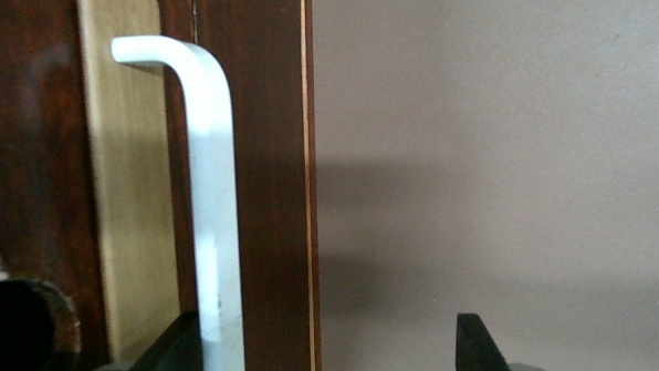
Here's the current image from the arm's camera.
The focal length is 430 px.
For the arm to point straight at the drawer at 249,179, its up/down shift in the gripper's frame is 2.2 inches up.
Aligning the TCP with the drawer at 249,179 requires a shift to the left.
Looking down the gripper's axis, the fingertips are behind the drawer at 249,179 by 2.0 inches.
